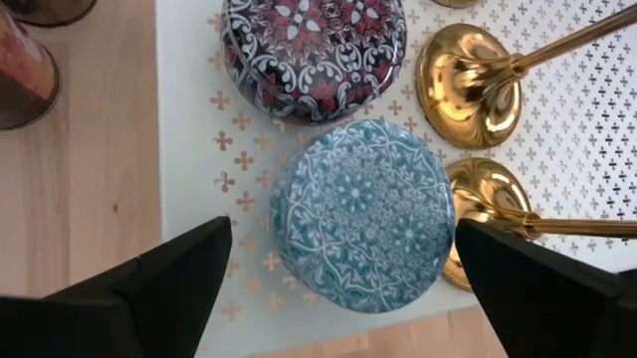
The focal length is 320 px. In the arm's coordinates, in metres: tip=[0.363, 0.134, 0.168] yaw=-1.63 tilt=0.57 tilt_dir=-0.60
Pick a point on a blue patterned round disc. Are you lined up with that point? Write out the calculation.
Blue patterned round disc: pixel (361, 204)
Spot straight below the gripper: (348, 232)
Gap right in the picture: about -0.002 m
Gap up in the picture: about 0.009 m
Picture right, in the arm's axes = (cos(yaw), sin(yaw)) = (cos(-1.63), sin(-1.63)) = (-0.059, -0.998)
Picture up, in the arm's axes = (-sin(yaw), cos(yaw)) = (0.998, -0.059)
Move = gap right * picture right + gap up * picture up = -0.002 * (-0.059, -0.998) + 0.009 * (0.998, -0.059) = (0.009, 0.001) m
New position = tip + move = (0.363, 0.134) + (0.009, 0.001) = (0.372, 0.135) m
Distance to move = sqrt(0.009^2 + 0.001^2) = 0.009 m
Lined up (within 0.02 m)? 0.009 < 0.02, so yes
